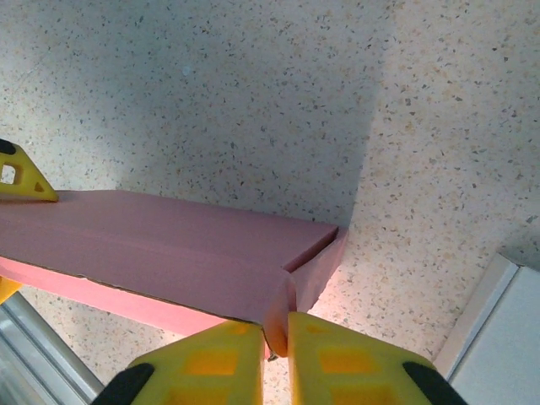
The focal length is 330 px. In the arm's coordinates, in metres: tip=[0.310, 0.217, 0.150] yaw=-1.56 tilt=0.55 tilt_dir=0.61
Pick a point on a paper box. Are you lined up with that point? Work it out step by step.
Paper box: pixel (179, 266)
Going straight down, the gripper lands at: (276, 328)
Error right in the picture ~ -0.032 m
Error up in the picture ~ 0.016 m
Picture right, in the arm's axes = (cos(yaw), sin(yaw)) = (cos(-1.56), sin(-1.56)) = (0.011, -1.000)
Picture up, in the arm's axes = (-sin(yaw), cos(yaw)) = (1.000, 0.011)
Move = error right * picture right + error up * picture up = -0.032 * (0.011, -1.000) + 0.016 * (1.000, 0.011) = (0.016, 0.032) m
Target = tip + move = (0.310, 0.217) + (0.016, 0.032) = (0.326, 0.249) m
Distance to move = sqrt(0.016**2 + 0.032**2) = 0.036 m
Lined up (within 0.02 m)? 0.036 >= 0.02, so no
